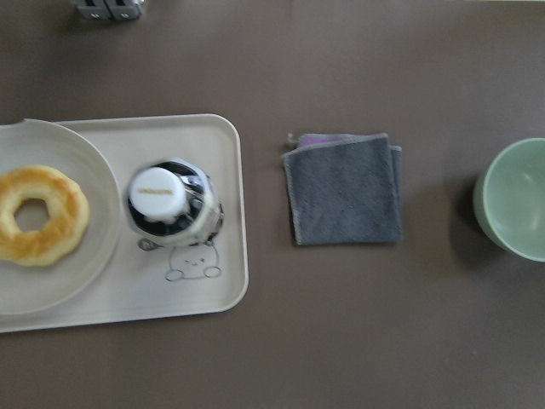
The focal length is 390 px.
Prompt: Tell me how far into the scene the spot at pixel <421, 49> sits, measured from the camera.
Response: Maybe 48.7 cm.

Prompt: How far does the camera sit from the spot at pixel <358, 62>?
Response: Roughly 47.9 cm.

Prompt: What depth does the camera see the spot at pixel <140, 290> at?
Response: Somewhere near 42.9 cm.

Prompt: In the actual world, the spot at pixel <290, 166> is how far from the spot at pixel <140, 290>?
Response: Around 21.6 cm, point to point.

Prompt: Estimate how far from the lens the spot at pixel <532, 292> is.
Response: 46.4 cm, roughly.

